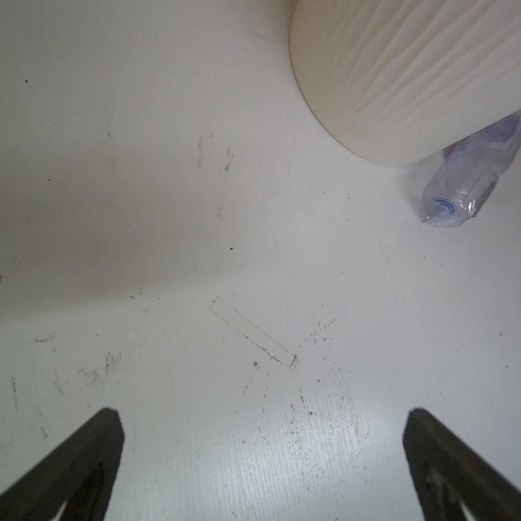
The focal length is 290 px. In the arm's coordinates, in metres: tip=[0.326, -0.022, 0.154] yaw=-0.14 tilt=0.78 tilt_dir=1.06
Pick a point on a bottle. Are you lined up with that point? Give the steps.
Bottle: pixel (460, 187)
Spot straight below the gripper: (204, 374)
Gap right in the picture ≈ 0.234 m
Gap up in the picture ≈ 0.156 m
Picture right, in the arm's axes = (cos(yaw), sin(yaw)) = (cos(-0.14), sin(-0.14)) = (0.990, -0.140)
Picture up, in the arm's axes = (-sin(yaw), cos(yaw)) = (0.140, 0.990)
Move = gap right × picture right + gap up × picture up = 0.234 × (0.990, -0.140) + 0.156 × (0.140, 0.990) = (0.254, 0.122) m
Target = tip + move = (0.326, -0.022) + (0.254, 0.122) = (0.580, 0.100) m
Distance to move = √(0.254² + 0.122²) = 0.282 m
Lined up (within 0.02 m)? 0.282 ≥ 0.02, so no
